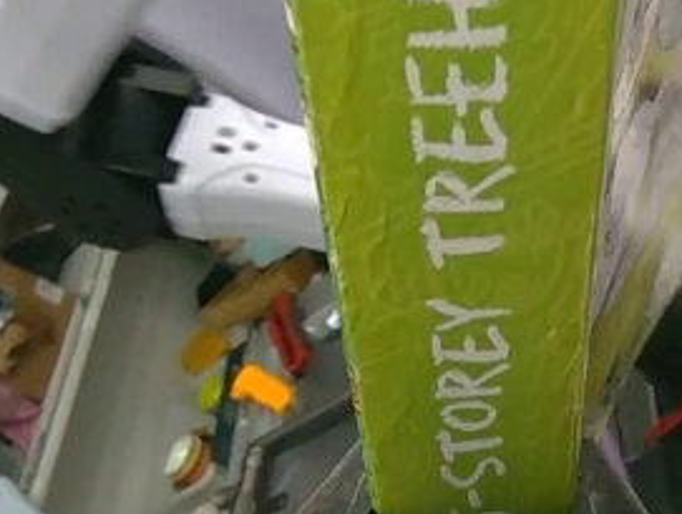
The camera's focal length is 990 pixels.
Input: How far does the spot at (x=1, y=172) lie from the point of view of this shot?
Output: Around 51.7 cm.
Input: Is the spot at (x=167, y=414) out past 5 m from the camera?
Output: No.
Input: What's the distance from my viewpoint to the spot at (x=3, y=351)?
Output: Around 227.6 cm.
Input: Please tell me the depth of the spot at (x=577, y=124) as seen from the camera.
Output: Around 7.4 cm.
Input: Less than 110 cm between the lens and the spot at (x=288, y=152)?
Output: Yes.
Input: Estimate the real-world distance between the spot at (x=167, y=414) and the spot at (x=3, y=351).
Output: Around 52.0 cm.
